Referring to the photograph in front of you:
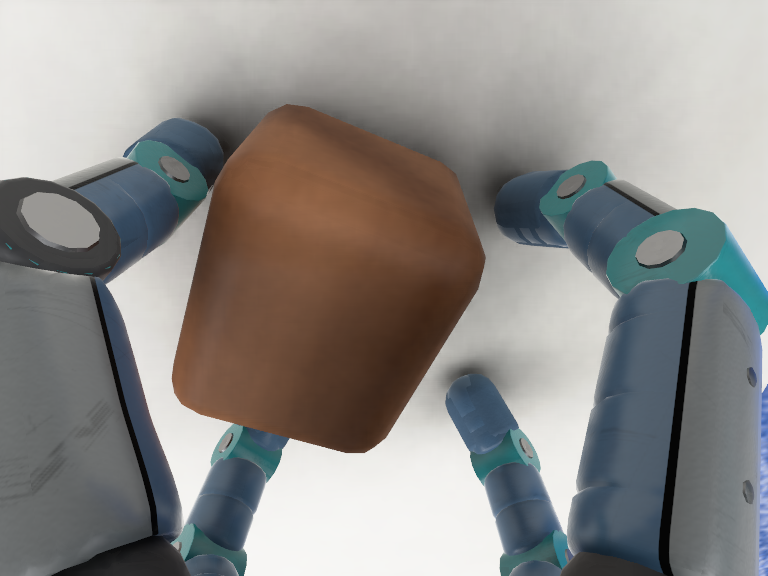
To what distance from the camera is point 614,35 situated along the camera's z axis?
94 millimetres

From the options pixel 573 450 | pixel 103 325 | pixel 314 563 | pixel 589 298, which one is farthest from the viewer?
pixel 314 563

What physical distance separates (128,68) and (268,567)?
0.640ft

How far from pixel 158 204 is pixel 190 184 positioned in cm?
1.1

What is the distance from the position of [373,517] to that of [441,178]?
0.144 m

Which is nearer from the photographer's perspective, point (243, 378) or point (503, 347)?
point (243, 378)

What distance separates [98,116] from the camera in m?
0.103

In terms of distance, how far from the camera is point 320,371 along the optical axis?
8.2 cm

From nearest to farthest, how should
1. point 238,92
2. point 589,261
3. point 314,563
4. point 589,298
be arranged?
point 589,261
point 238,92
point 589,298
point 314,563

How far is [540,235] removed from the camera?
9.5cm

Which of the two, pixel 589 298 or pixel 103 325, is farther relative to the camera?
pixel 589 298

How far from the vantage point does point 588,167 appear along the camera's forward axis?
0.286 ft

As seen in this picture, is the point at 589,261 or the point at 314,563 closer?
the point at 589,261

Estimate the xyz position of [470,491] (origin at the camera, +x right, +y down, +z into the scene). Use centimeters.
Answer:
(3.2, 7.4, 17.5)

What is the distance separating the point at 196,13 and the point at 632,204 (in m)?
0.086

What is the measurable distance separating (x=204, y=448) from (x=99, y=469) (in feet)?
0.424

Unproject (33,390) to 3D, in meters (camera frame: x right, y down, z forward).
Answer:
(-0.033, 0.010, 0.045)

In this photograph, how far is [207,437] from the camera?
0.159 meters

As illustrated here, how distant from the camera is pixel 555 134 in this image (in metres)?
0.105

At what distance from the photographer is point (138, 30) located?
0.094m

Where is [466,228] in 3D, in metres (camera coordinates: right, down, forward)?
(0.013, -0.009, 0.076)

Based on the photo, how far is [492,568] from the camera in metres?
0.204
